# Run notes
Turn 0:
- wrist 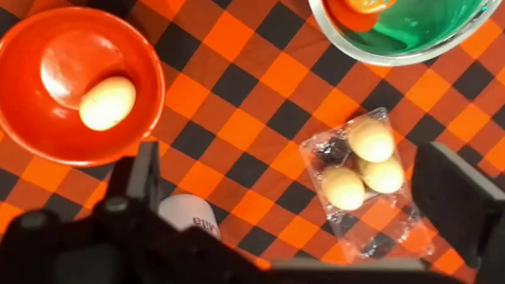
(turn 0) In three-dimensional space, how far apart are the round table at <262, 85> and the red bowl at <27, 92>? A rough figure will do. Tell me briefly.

About 0.25 metres, straight-line.

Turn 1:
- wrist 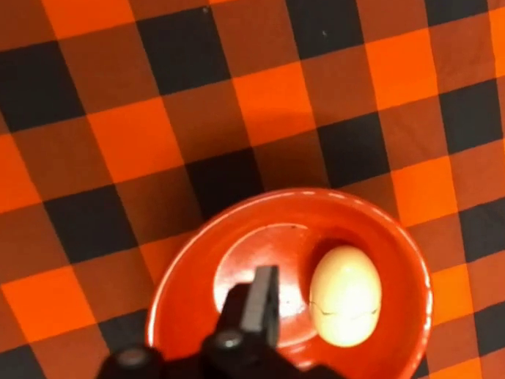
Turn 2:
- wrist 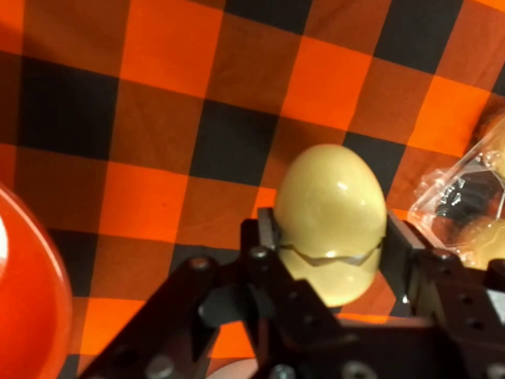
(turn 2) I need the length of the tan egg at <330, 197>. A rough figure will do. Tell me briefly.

Around 0.07 metres long.

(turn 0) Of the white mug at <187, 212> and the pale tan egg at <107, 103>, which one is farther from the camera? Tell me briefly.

The white mug lies farther out.

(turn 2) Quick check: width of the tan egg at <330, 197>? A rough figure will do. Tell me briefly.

Somewhere near 0.04 metres.

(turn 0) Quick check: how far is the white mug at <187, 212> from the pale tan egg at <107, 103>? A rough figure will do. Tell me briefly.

approx 0.17 metres

